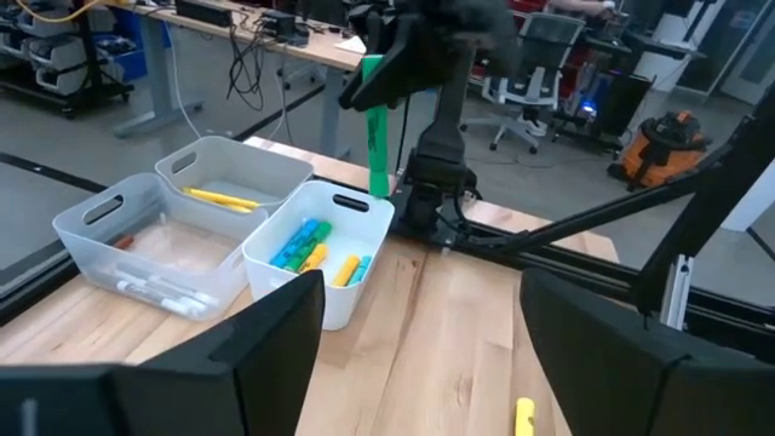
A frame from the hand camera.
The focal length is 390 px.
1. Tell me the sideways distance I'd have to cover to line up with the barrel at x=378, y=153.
Left by 2 cm.
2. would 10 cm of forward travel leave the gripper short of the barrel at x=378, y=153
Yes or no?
Yes.
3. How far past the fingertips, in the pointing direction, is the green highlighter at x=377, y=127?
~21 cm.
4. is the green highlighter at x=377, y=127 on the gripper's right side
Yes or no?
No.
